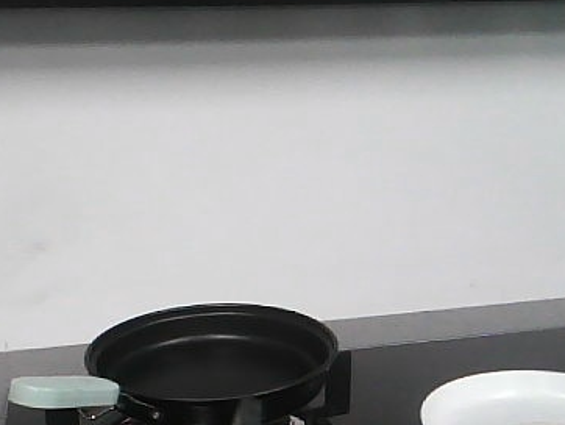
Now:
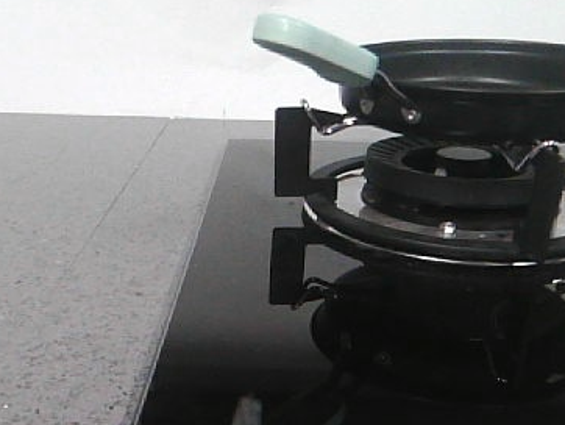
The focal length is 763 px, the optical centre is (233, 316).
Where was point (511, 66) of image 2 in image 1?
[240, 322]
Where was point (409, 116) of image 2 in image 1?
[154, 416]
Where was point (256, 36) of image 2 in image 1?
[13, 399]
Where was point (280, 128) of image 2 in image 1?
[51, 420]
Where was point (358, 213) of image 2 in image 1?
out of view
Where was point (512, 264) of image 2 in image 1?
out of view
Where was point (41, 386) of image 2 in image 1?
out of view
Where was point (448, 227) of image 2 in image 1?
out of view
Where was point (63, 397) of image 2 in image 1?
out of view
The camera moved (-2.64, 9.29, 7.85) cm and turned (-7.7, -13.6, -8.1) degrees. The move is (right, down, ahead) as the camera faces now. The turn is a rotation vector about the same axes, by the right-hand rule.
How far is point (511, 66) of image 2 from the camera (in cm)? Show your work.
In image 1: (240, 322)
Lens distortion: small
Without the rotation = (240, 322) rotated by (7.7, 13.6, 8.1) degrees = (432, 232)
Parallax in y = 232 - 66 = 166 px
Pixels from centre = 232 - 316 = -84 px
Depth = (focal length * move down - pixels from centre * move ahead) / parallax = (763 * 9.29 - (-84) * 7.85) / 166 = (7088.27 - (-659.4)) / 166 = 7747.67 / 166 = 46.7 cm
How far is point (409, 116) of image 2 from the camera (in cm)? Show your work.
In image 1: (154, 416)
Lens distortion: small
Without the rotation = (154, 416) rotated by (7.7, 13.6, 8.1) degrees = (330, 314)
Parallax in y = 314 - 116 = 198 px
Pixels from centre = 314 - 316 = -2 px
Depth = (focal length * move down - pixels from centre * move ahead) / parallax = (763 * 9.29 - (-2) * 7.85) / 198 = (7088.27 - (-15.7)) / 198 = 7103.97 / 198 = 35.9 cm
